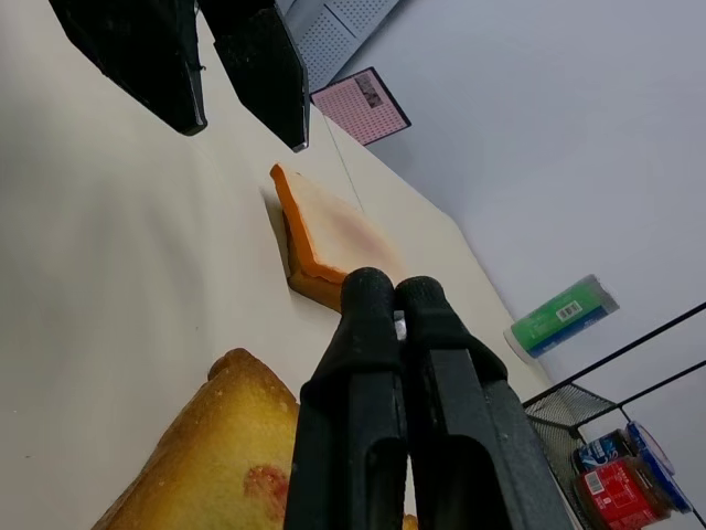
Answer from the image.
Does the spot at (424,308) or the spot at (348,223) sit farther from the camera?
The spot at (348,223).
Find the distance between the spot at (466,360) and the camera. Use centimetres. A rough figure will do. Say it as you would aloud.
Seven centimetres.
Estimate the distance from the camera to the spot at (425,292). Use centimetres. A rough figure will do. Say it as you would aloud.
Nine centimetres.
From where the camera is, is the spot at (18,443) the more distant one compared to the spot at (343,181)? Answer yes or no.
No.
Find the distance between the spot at (520,337) and the camera. Use centimetres. A rough figure will do. Say it as you would aloud.
Fifty-seven centimetres.
Length of the straight line joining the spot at (466,360) and the spot at (425,292) (centimetres)? A rough figure will do. Say it as you would aloud.
Three centimetres.
